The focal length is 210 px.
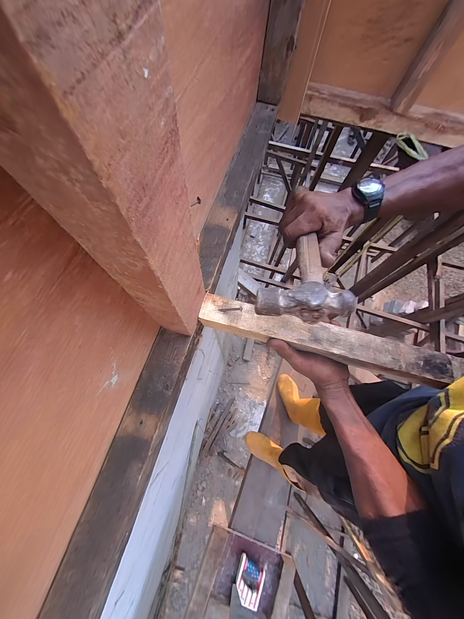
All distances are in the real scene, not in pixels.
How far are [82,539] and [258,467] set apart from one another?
1.111 meters

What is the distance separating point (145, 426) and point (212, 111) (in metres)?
0.391

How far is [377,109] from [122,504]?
33.96 inches

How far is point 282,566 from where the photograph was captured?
0.913 metres

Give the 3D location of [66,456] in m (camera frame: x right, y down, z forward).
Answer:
(-0.139, 0.123, 0.175)

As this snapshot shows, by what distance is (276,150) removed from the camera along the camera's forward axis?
195.0 centimetres

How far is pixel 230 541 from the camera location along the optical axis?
95.2cm

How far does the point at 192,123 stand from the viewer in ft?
0.707

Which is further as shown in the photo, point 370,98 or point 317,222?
point 370,98

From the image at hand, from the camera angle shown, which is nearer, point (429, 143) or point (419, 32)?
point (419, 32)

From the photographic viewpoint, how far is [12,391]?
112 millimetres

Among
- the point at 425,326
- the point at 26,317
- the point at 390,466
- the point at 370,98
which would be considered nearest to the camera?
the point at 26,317

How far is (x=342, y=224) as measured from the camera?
0.985 feet

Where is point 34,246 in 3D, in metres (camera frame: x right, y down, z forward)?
(-0.096, -0.031, 0.102)

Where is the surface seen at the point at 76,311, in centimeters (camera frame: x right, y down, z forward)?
(-10.5, 0.1, 14.0)

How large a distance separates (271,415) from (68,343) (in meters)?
1.240

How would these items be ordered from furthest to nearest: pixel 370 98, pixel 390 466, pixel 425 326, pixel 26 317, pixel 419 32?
pixel 425 326, pixel 370 98, pixel 419 32, pixel 390 466, pixel 26 317

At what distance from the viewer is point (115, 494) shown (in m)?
0.236

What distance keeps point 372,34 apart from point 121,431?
2.780ft

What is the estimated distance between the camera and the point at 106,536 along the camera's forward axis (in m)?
0.222

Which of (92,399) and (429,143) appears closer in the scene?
(92,399)

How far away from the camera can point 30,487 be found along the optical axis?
14.7cm

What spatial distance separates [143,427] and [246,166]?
46.9cm
